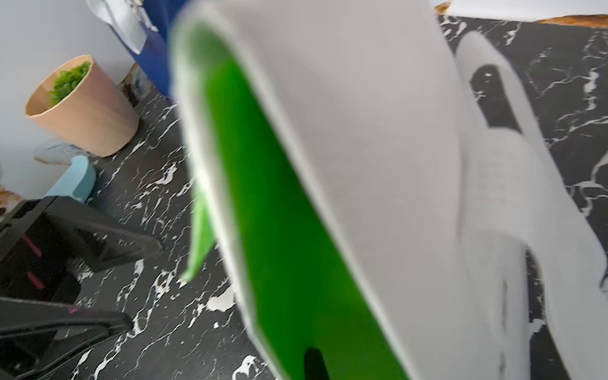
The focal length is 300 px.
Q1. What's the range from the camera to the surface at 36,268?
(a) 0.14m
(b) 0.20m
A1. b

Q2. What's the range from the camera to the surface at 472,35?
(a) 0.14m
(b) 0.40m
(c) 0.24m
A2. b

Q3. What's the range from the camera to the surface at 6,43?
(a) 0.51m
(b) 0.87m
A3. a

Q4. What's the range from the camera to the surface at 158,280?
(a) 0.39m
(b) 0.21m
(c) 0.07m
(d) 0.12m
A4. a

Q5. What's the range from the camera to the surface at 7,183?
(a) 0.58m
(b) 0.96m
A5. a

